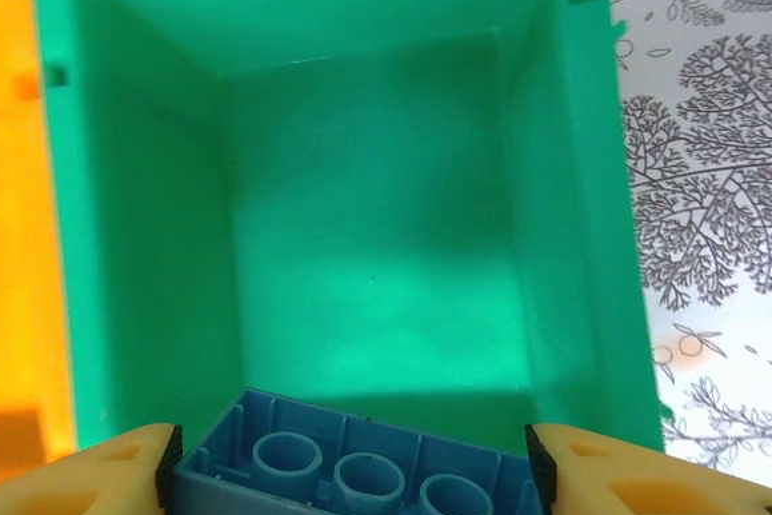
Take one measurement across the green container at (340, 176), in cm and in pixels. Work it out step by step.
Real span ~ 12.2 cm
Edge pixels: (58, 191), (627, 191)
Apparent span = 627 - 58 = 569 px
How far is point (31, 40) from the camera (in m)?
0.12
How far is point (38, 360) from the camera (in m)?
0.20
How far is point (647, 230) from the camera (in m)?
0.17
